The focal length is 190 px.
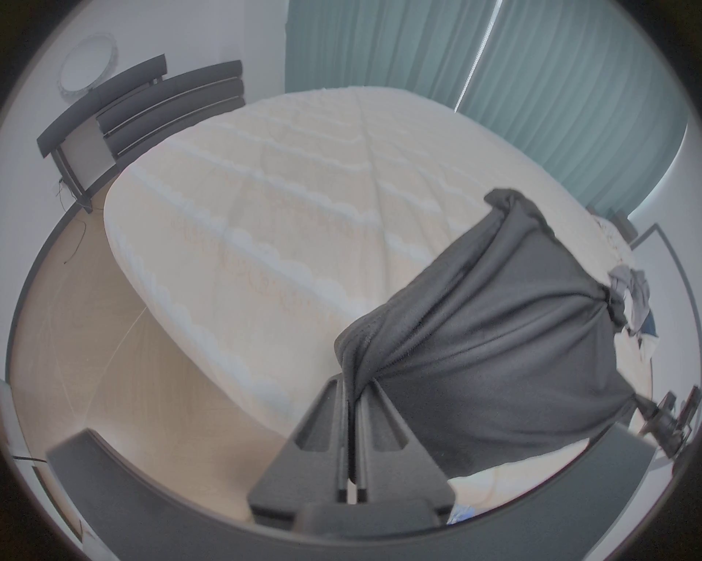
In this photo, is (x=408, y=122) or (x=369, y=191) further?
(x=408, y=122)

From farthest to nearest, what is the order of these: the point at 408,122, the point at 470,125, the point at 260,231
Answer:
the point at 470,125 → the point at 408,122 → the point at 260,231

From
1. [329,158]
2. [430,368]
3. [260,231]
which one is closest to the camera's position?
[430,368]

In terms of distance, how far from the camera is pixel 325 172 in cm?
19.6

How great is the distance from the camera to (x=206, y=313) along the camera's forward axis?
110mm

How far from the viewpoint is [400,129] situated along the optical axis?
0.321m

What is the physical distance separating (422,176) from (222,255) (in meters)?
0.249

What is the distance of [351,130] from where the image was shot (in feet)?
0.882

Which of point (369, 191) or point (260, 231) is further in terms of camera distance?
point (369, 191)

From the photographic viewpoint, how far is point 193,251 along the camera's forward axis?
125 millimetres

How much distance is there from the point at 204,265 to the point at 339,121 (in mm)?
341

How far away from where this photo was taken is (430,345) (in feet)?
0.391

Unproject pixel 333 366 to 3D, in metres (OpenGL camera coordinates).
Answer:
(-0.010, -0.052, -0.108)

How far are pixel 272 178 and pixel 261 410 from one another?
209 millimetres

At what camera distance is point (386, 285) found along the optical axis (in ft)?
0.455

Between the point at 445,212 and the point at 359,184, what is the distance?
0.338ft

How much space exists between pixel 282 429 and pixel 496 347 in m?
0.171

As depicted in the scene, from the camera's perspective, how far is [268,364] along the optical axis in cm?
10.4

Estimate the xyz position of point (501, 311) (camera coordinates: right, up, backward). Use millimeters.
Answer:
(130, -27, -136)

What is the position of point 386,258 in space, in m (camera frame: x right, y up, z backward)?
(0.029, 0.018, -0.150)

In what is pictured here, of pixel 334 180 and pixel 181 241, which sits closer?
pixel 181 241

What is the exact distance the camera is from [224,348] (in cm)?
10.5

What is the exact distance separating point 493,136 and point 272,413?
3.925 ft
